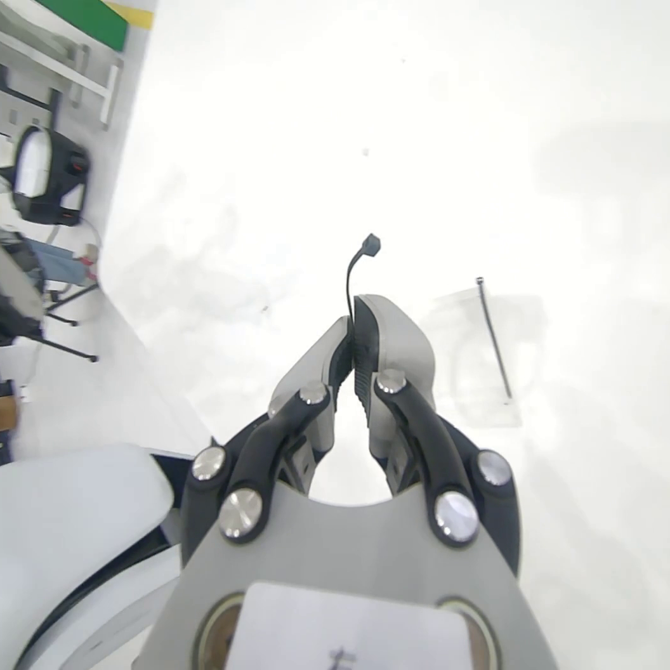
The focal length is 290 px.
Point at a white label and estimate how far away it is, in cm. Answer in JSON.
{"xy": [289, 627], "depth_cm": 4.5}
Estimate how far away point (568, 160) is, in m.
0.195
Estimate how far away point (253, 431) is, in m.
0.077
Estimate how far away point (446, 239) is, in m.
0.237
